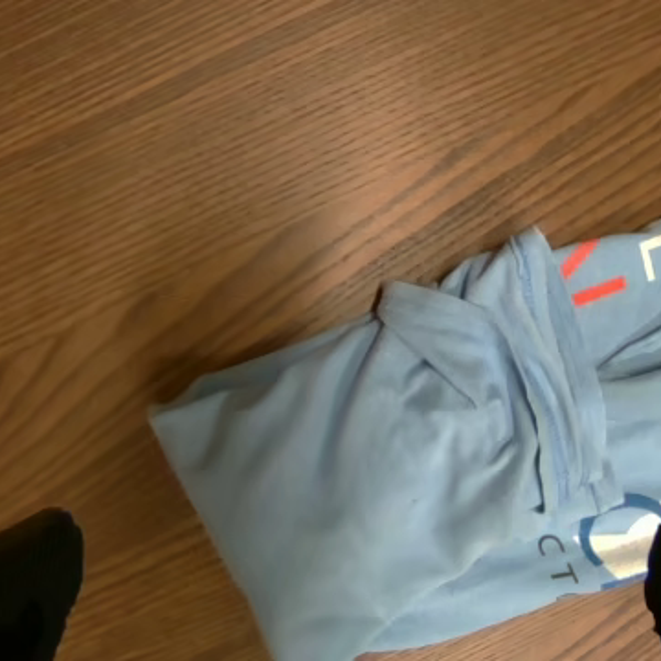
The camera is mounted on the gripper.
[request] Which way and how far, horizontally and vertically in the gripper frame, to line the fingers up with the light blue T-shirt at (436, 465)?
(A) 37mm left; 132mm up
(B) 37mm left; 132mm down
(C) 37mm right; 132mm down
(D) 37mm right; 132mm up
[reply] C
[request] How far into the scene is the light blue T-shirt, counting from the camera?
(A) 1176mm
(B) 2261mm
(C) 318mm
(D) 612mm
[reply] C
